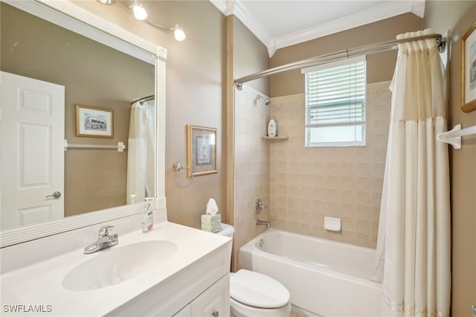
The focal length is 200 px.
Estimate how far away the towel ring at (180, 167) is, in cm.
146.8
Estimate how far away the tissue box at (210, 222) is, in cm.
151.0
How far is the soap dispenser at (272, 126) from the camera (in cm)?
243.0
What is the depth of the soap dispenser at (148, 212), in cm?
116.0
